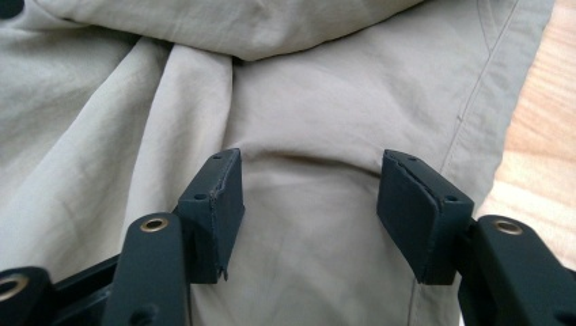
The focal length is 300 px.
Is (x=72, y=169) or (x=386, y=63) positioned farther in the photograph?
(x=386, y=63)

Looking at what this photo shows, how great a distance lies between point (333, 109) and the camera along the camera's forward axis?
108 mm

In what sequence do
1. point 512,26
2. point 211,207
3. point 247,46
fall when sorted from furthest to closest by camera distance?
point 512,26 → point 247,46 → point 211,207

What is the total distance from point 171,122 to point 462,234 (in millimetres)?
91

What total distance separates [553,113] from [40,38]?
0.706 feet

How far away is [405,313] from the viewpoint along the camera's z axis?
0.263 feet

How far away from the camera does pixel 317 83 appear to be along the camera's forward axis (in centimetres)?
11.7

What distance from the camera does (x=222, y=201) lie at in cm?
7.1

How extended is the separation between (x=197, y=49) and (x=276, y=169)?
0.059m

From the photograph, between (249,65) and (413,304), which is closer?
(413,304)

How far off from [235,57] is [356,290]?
102mm

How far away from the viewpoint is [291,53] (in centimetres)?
12.8

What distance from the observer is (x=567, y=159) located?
11.8 cm

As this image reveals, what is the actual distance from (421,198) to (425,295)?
30 mm

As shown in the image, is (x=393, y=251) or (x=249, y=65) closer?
(x=393, y=251)

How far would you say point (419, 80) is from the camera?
11.6 centimetres

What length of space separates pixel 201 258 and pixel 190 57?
8.0 cm

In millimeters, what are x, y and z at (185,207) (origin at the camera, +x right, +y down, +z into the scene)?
(-23, 10, 66)

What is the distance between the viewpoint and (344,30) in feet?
0.414

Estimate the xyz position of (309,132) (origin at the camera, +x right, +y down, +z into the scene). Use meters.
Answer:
(0.008, -0.011, 0.104)

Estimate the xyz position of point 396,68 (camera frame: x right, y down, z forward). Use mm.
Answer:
(44, -38, 120)

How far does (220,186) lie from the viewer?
72 millimetres

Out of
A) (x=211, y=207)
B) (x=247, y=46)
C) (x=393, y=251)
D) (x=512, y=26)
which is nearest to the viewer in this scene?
(x=211, y=207)
